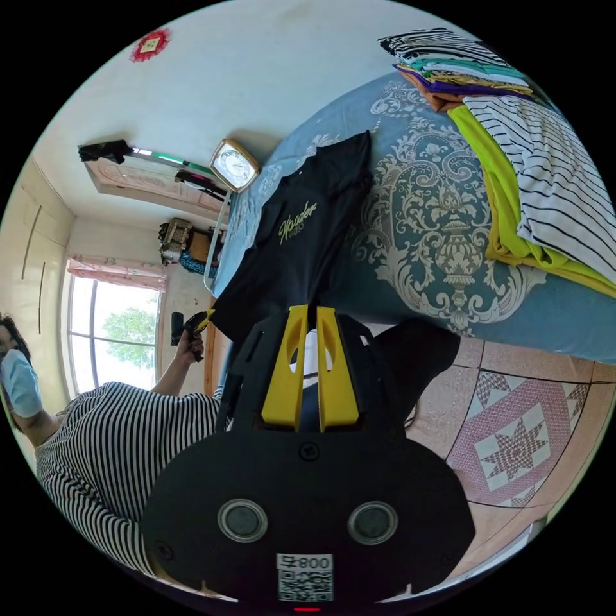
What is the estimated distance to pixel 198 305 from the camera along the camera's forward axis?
10.907 feet

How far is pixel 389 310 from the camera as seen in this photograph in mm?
330

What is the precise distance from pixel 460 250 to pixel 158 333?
428.4cm

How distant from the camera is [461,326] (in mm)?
240

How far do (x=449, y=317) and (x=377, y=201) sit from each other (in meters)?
0.304

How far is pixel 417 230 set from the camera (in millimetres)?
289

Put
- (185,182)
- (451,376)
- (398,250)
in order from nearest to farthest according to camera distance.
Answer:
(398,250) → (451,376) → (185,182)

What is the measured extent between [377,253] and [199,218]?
2.926m

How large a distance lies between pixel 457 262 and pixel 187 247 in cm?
329.0

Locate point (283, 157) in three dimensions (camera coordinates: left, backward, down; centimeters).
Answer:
(16.3, -82.6, -92.0)

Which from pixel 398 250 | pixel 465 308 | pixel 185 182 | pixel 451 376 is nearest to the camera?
pixel 465 308

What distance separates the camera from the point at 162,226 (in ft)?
6.954

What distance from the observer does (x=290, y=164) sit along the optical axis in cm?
74.7

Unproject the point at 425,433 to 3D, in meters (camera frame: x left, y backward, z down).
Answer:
(-0.574, -0.675, 0.602)

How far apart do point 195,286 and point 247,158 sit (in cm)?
301.1

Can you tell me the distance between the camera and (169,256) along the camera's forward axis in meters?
2.294

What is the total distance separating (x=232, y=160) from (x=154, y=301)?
125.60 inches

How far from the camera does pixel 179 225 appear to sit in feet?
7.142

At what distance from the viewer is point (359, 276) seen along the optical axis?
0.377m

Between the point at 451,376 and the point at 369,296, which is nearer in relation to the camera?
the point at 369,296

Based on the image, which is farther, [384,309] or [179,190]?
[179,190]

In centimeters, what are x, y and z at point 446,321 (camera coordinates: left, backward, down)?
(-23.1, -25.6, 1.4)
